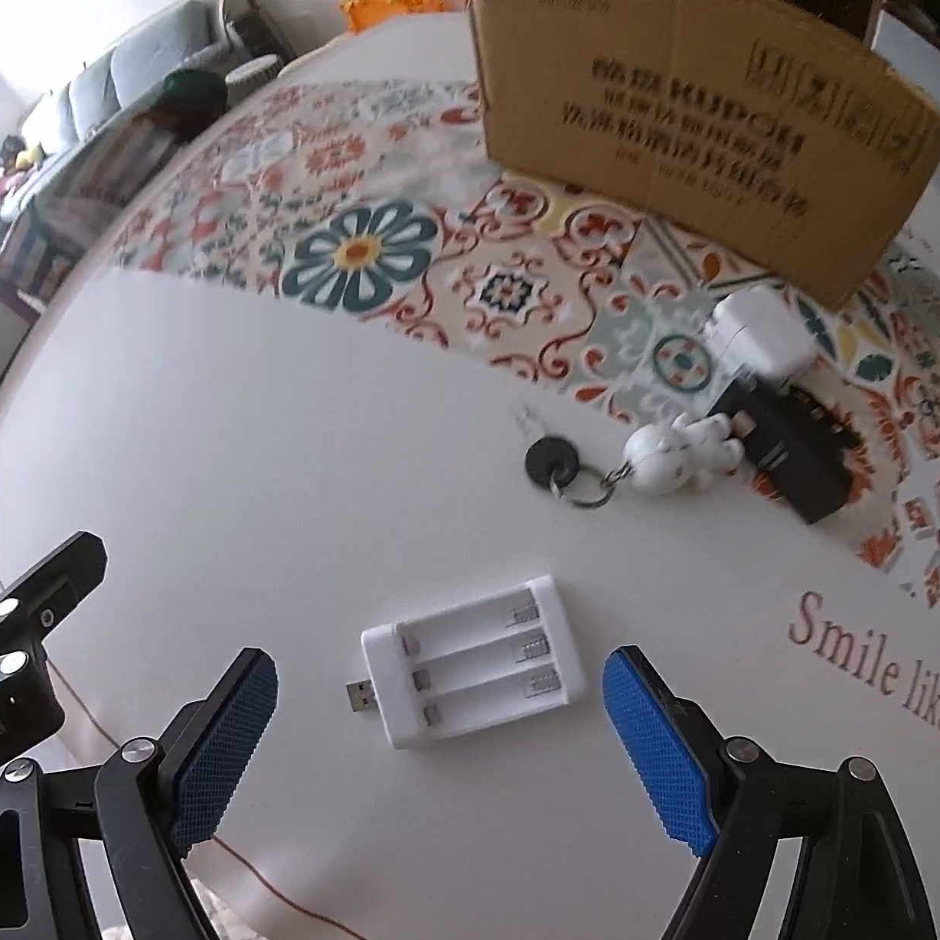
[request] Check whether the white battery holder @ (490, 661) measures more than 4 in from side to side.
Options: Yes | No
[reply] No
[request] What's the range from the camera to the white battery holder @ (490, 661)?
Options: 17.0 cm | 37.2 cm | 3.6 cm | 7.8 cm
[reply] 17.0 cm
